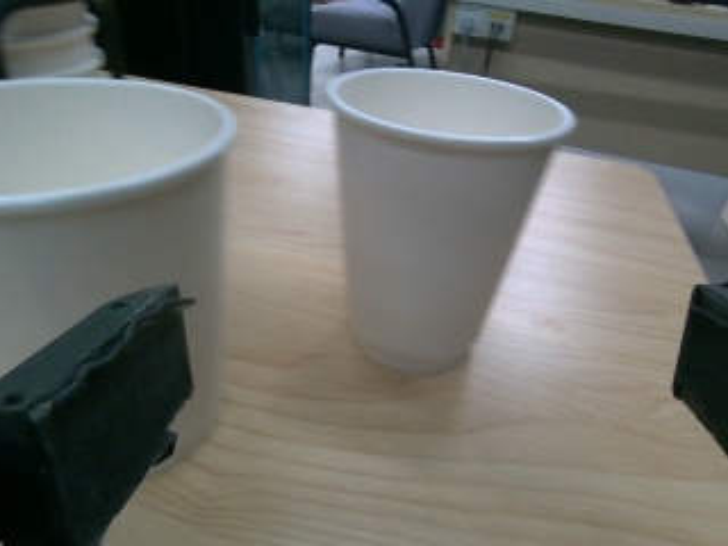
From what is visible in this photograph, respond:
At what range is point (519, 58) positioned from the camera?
1.420 metres

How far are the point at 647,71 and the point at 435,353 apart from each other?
1.488 m

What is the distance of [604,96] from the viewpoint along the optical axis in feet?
4.592

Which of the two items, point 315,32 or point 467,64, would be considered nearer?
point 467,64

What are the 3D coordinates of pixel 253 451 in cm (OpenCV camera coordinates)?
(-3.9, 6.3, 17.8)

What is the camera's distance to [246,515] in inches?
6.22

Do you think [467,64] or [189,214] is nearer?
[189,214]

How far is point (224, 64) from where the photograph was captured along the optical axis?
1.505 metres

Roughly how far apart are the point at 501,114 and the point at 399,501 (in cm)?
15.5

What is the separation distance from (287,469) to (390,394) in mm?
52

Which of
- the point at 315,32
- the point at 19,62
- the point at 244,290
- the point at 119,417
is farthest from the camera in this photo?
the point at 315,32

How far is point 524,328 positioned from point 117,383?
21.1 cm

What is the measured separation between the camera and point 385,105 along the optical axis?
0.208 m

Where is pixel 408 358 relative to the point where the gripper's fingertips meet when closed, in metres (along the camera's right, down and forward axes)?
(0.004, 0.030, 0.096)

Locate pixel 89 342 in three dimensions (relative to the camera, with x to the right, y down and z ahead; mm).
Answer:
(-36, 9, 67)

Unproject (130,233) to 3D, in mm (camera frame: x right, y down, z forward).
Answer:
(-54, -9, 119)

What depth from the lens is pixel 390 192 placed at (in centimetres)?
16.1

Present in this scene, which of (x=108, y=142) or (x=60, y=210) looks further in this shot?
(x=108, y=142)

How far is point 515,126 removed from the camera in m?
0.198

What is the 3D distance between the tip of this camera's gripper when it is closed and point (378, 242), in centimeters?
7.0

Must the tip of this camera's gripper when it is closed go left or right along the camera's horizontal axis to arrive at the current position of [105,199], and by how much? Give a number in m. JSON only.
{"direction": "left", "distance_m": 0.071}

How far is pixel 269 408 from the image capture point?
19.4 cm

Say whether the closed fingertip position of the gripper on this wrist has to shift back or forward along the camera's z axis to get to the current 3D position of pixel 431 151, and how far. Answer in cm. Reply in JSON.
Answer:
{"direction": "forward", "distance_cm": 3.4}

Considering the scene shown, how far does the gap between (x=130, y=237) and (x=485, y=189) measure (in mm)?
101

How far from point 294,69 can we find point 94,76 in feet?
6.127

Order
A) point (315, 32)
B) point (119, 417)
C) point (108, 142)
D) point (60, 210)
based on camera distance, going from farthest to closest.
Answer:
point (315, 32)
point (108, 142)
point (60, 210)
point (119, 417)

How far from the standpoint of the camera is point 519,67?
1.432m
